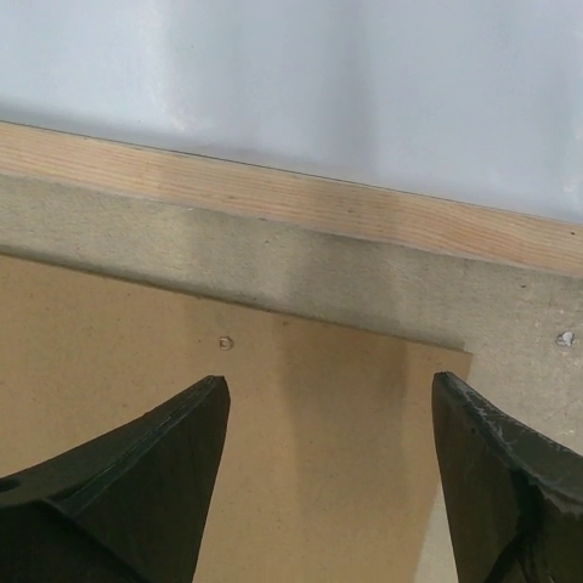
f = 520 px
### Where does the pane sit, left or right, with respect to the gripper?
right

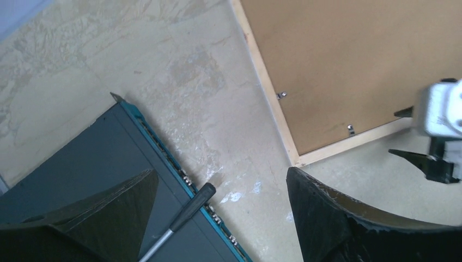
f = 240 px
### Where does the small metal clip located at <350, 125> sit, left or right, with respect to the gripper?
right

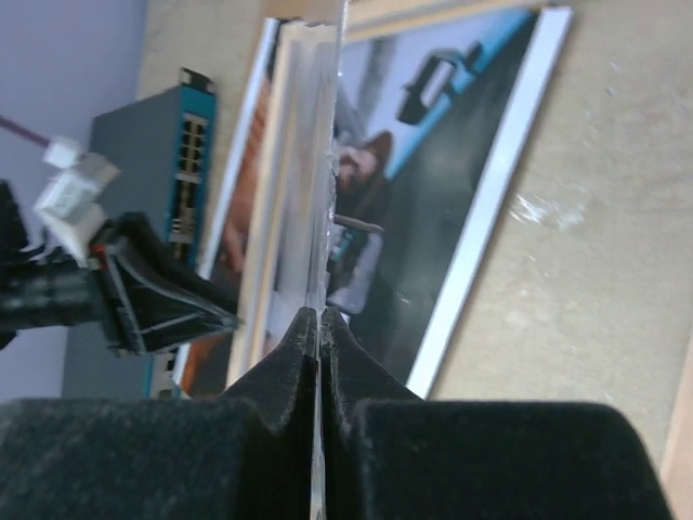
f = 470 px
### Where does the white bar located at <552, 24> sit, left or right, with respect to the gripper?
right

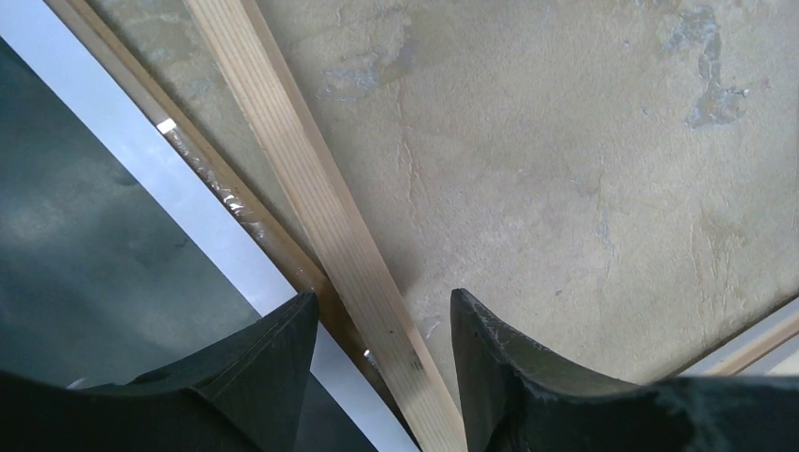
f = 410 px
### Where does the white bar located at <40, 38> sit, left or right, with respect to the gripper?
left

